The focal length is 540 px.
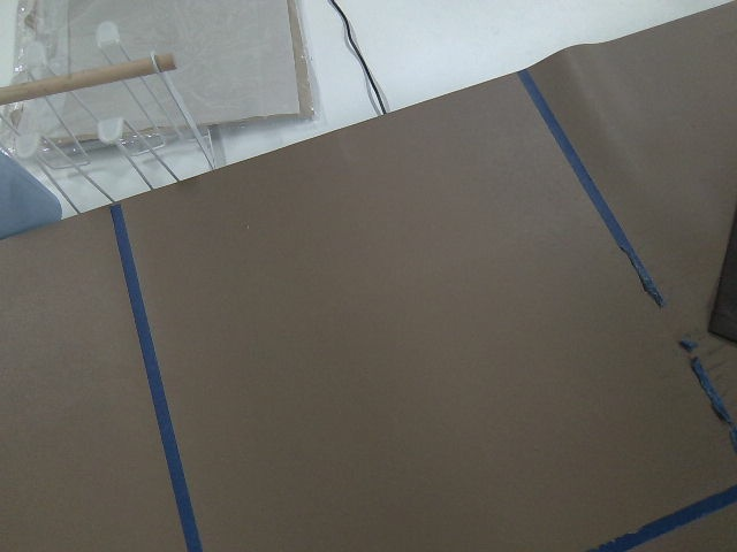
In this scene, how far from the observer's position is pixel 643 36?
1.746 ft

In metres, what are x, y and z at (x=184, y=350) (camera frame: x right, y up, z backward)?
(-0.150, -0.058, -0.436)

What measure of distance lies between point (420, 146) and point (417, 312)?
0.159 m

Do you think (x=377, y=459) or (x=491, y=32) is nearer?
(x=377, y=459)

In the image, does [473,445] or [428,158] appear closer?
[473,445]

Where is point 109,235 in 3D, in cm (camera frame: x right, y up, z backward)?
(-22.8, 3.9, -47.1)

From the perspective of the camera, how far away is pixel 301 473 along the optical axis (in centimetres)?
40.3

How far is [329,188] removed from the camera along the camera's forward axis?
48.3 centimetres

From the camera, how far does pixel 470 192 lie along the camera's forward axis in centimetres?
47.8

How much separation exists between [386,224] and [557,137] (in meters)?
0.182

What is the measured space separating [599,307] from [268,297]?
10.78 inches

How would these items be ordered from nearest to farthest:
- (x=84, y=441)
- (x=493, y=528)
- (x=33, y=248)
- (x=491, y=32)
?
1. (x=493, y=528)
2. (x=84, y=441)
3. (x=33, y=248)
4. (x=491, y=32)

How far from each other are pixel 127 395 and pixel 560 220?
0.389 m

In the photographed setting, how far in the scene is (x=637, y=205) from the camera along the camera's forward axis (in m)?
0.471

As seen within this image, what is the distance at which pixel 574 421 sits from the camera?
411 millimetres

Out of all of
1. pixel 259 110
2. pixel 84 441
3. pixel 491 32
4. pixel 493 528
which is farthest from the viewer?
pixel 491 32

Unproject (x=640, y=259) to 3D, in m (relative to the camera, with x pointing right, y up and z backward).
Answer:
(0.231, 0.017, -0.454)

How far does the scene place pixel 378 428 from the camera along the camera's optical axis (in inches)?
16.24

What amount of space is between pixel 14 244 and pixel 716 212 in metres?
0.617

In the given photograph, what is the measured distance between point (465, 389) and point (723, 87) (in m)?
0.388

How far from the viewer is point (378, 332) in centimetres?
43.8

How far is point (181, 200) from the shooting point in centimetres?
48.1

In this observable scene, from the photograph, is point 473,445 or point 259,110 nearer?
point 473,445
